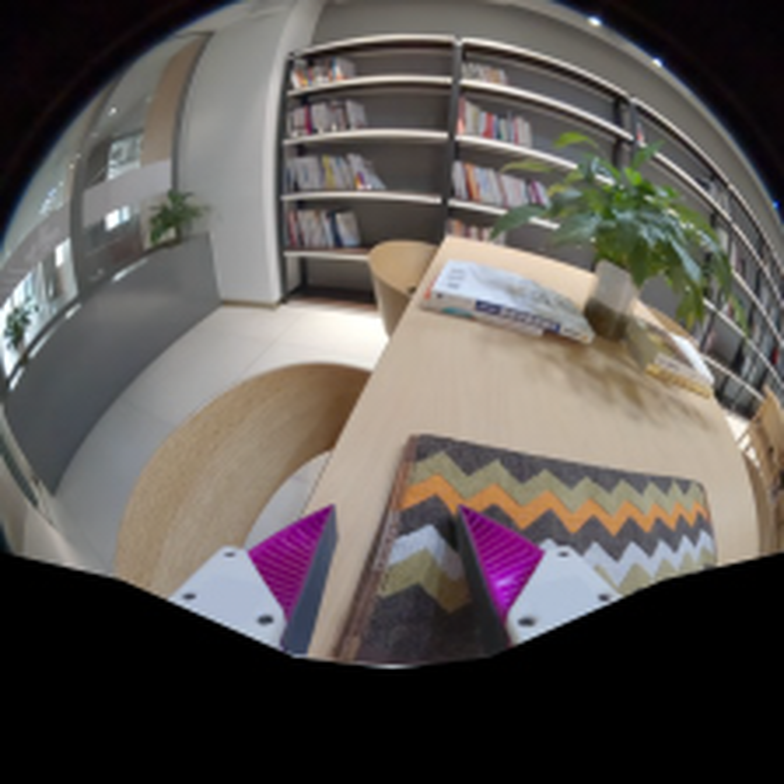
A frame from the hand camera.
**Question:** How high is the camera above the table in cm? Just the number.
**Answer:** 20

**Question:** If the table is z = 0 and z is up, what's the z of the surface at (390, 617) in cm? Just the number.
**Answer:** 2

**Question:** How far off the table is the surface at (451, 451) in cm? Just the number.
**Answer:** 2

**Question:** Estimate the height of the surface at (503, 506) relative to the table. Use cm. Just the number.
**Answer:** 2

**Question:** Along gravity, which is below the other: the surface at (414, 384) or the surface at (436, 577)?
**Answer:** surface at (414, 384)

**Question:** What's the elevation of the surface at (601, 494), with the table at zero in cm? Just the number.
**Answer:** 2

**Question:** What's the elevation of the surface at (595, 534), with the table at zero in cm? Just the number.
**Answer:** 2

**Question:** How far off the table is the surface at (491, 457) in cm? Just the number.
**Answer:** 2

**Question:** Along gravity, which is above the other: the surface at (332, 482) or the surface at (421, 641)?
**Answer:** surface at (421, 641)

